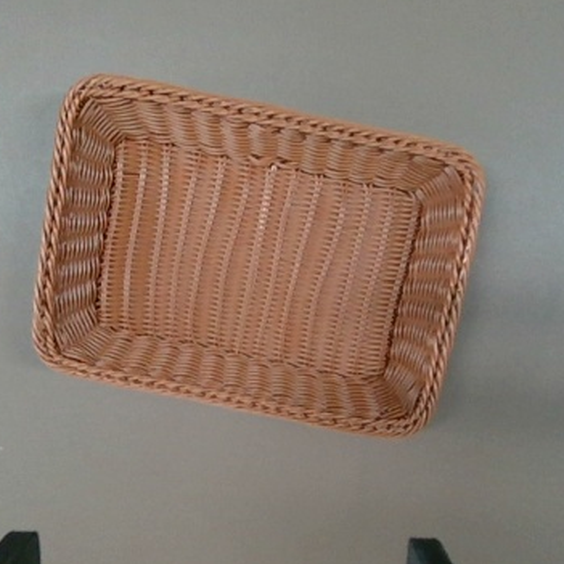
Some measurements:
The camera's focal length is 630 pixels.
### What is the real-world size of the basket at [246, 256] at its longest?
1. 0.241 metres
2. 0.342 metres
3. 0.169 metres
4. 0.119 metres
2. 0.342 metres

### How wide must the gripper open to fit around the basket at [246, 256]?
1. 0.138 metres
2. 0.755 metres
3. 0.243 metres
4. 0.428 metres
3. 0.243 metres

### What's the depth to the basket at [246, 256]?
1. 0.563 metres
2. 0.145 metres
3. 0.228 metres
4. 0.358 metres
1. 0.563 metres

